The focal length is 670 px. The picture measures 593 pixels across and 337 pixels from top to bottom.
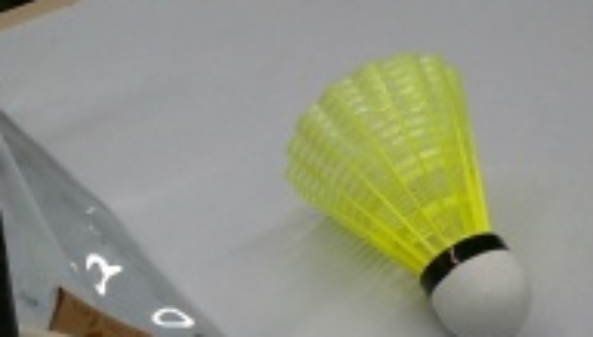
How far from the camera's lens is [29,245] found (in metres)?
0.241

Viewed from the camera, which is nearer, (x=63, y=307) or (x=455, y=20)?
(x=63, y=307)

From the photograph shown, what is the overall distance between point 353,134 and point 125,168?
120 mm

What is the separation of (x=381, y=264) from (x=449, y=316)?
0.042 m

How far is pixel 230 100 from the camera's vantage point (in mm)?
321

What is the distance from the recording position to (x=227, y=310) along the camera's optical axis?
0.677ft

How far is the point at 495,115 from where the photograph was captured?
287mm

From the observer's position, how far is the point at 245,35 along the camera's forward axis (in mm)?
383

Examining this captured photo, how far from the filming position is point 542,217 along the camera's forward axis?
229mm

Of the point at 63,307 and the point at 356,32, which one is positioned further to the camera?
the point at 356,32

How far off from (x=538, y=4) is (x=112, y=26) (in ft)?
0.814

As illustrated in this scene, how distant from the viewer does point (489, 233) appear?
7.26 inches

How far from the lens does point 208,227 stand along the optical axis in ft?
0.793

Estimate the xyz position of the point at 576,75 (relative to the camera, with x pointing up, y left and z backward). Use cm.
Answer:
(4.2, -12.7, -31.0)

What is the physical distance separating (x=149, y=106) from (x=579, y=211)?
196 millimetres

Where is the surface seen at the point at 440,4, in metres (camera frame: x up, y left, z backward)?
(0.093, -0.082, -0.393)

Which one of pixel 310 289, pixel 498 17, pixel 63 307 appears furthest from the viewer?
pixel 498 17

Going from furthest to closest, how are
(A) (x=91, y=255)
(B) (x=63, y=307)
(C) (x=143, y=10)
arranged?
(C) (x=143, y=10) → (A) (x=91, y=255) → (B) (x=63, y=307)

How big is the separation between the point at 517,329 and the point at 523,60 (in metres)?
0.181

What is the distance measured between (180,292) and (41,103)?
6.59 inches

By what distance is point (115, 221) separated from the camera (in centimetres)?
25.0

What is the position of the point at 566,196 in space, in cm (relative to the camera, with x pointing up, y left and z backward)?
(-1.0, -9.6, -23.8)

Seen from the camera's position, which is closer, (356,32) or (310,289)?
(310,289)
